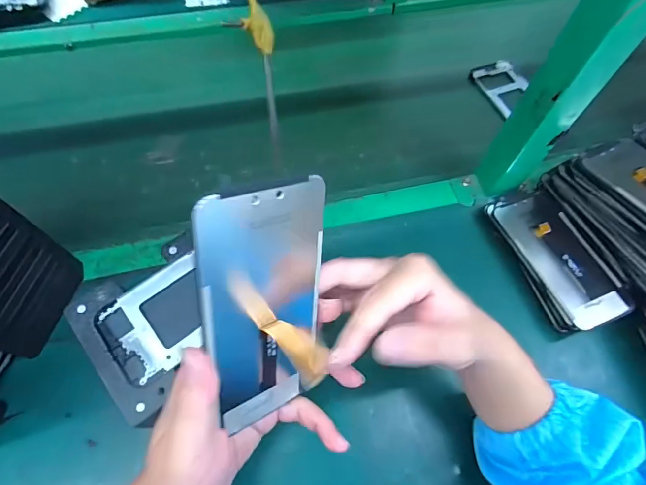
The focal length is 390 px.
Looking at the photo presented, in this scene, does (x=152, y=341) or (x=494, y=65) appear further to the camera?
(x=494, y=65)

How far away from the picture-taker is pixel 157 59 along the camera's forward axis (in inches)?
23.63

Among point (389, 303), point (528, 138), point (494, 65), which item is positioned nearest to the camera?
point (389, 303)

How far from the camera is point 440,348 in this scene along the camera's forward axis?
22.7 cm

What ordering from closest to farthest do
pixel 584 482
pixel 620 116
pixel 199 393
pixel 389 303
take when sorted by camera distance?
pixel 199 393, pixel 389 303, pixel 584 482, pixel 620 116

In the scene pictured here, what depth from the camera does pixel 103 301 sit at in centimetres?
31.3

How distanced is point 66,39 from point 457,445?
75.0 centimetres

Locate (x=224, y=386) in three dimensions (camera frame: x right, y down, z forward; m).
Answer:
(-0.056, 0.082, 0.224)

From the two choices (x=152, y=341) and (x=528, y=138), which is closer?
(x=152, y=341)

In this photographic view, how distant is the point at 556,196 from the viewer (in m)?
0.468

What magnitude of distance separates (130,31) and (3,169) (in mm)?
311

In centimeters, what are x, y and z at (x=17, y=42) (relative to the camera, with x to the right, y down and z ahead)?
(-46.0, -30.2, 59.3)

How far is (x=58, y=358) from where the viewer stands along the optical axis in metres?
0.378

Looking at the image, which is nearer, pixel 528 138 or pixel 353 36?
pixel 528 138

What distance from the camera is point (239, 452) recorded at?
0.254 meters

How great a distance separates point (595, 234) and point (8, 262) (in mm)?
574

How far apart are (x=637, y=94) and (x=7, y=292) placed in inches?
37.26

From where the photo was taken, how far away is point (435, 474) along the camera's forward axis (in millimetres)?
361

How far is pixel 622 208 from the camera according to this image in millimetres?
404

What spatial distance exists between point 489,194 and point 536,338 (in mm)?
173

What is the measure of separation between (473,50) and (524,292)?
41.3cm

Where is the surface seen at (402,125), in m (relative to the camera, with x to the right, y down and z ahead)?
(0.120, -0.176, 0.594)

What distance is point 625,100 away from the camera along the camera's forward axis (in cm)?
70.5
